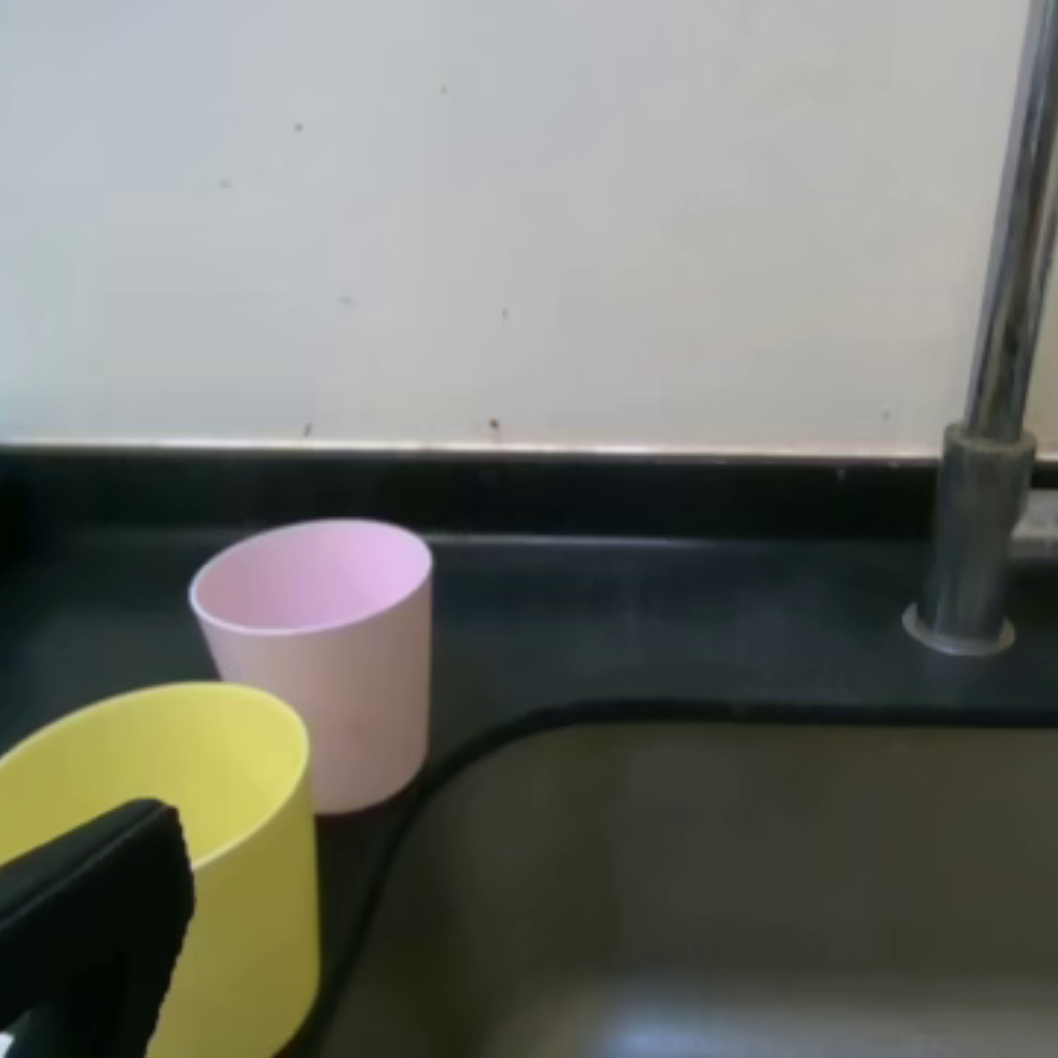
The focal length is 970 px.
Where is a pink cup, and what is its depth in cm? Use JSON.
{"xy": [310, 601], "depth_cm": 35.3}
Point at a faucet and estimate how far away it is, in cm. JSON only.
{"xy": [1003, 524], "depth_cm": 40.8}
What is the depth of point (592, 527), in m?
0.519
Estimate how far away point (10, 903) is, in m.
0.074
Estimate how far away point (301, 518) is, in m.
0.523
